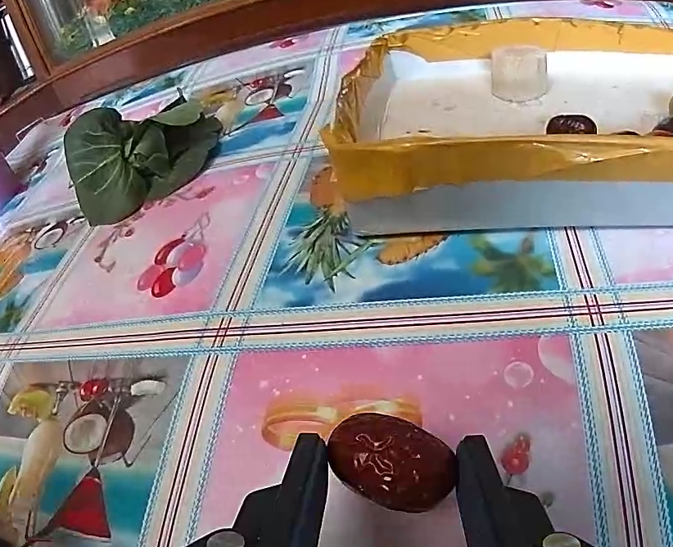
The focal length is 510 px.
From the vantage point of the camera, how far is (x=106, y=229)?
314mm

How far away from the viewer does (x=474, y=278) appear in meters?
0.194

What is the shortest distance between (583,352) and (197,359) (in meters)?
0.149

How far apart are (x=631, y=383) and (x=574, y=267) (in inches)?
2.27

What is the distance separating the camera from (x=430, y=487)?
0.115 m

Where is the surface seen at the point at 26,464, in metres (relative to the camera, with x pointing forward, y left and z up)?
(0.183, 0.142, -0.081)

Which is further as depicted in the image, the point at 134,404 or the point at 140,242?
the point at 140,242

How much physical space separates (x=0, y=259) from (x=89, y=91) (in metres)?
1.155

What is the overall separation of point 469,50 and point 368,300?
222mm

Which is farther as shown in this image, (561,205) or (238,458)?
(561,205)

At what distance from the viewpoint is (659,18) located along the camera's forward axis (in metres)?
0.326

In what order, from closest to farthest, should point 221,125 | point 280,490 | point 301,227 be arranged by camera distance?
point 280,490, point 301,227, point 221,125

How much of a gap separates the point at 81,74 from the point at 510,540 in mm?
1521

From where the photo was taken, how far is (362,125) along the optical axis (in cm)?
26.1

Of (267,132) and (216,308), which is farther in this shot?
(267,132)

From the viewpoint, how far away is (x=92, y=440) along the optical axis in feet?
0.604

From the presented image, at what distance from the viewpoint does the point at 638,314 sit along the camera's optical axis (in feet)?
0.523

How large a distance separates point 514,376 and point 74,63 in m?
1.497

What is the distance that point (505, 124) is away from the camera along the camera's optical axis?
0.279 meters

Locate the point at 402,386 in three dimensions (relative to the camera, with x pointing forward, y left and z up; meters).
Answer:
(0.166, -0.022, -0.038)

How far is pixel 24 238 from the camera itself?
1.164ft

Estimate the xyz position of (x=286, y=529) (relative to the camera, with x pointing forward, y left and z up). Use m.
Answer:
(0.081, 0.010, -0.045)

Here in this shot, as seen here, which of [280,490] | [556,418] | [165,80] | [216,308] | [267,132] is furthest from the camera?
[165,80]
